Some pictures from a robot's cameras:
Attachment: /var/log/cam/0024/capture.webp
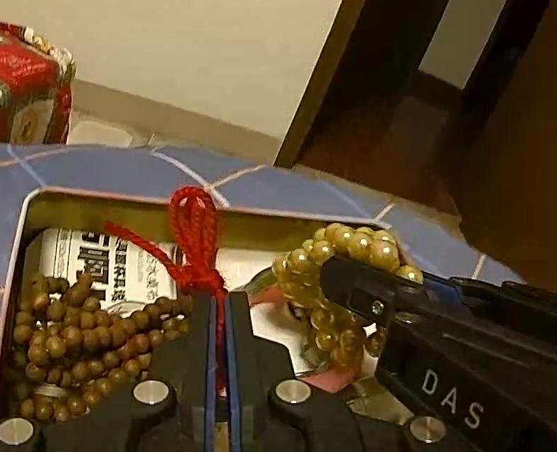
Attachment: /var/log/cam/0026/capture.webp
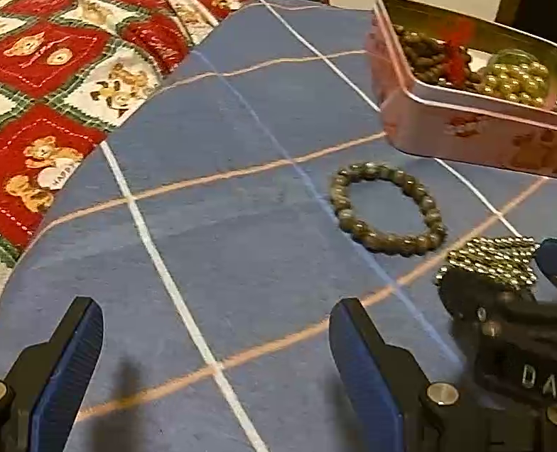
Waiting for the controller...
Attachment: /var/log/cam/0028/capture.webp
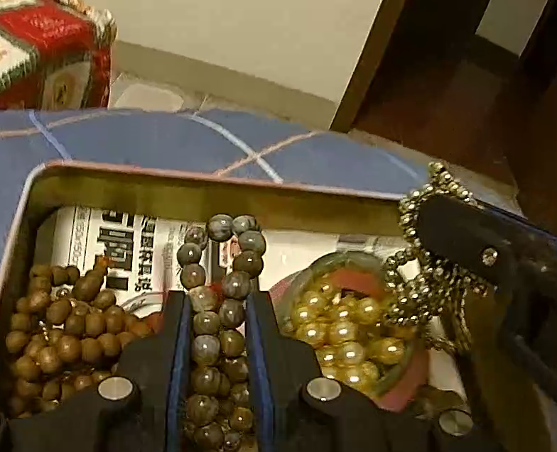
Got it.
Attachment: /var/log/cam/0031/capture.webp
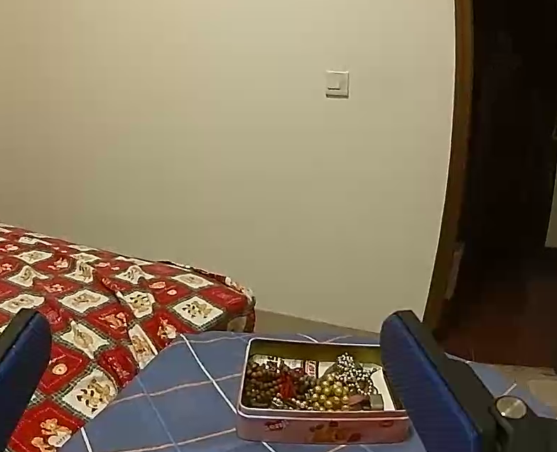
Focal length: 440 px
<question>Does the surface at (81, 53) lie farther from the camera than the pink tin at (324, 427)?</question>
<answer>Yes</answer>
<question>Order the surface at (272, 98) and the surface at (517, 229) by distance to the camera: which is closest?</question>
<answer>That would be the surface at (272, 98).</answer>
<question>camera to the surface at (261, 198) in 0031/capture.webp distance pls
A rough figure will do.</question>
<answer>Somewhere near 1.7 m.</answer>
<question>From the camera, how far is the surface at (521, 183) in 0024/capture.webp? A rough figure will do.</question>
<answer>1.4 m.</answer>
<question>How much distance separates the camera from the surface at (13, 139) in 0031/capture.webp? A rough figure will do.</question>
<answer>The camera is 2.1 m from the surface at (13, 139) in 0031/capture.webp.</answer>
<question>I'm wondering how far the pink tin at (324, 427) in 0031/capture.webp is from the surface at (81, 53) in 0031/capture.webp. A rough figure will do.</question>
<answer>Roughly 2.0 m.</answer>
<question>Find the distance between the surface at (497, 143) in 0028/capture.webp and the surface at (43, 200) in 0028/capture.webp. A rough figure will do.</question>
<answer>2.1 m</answer>
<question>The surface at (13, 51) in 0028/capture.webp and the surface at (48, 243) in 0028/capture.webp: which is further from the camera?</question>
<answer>That's the surface at (13, 51) in 0028/capture.webp.</answer>
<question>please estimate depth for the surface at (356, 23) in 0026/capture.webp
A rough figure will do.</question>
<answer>0.4 m, roughly.</answer>
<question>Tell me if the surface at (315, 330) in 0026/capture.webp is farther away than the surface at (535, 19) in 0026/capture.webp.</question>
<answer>No</answer>
